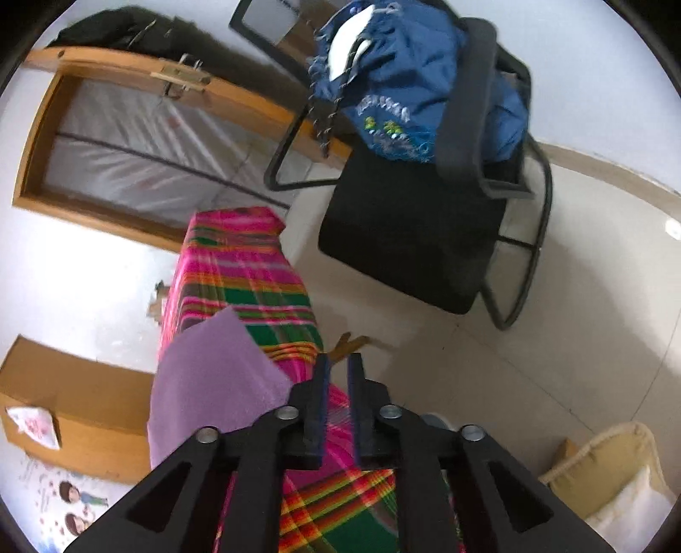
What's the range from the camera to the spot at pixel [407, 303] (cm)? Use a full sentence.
The spot at pixel [407, 303] appears at a camera distance of 90.6 centimeters.

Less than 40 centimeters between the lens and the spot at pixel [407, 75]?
yes

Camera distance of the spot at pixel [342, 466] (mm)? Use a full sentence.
From the lens, the spot at pixel [342, 466] is about 138 millimeters away.

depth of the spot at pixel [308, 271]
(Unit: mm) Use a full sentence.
The camera is separated from the spot at pixel [308, 271] by 1449 millimeters.

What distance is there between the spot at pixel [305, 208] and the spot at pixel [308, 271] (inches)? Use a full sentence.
The vector from the spot at pixel [305, 208] to the spot at pixel [308, 271] has a length of 19.0 inches.

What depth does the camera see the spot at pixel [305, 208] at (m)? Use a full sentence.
Measured from the camera, the spot at pixel [305, 208] is 1.653 meters away.

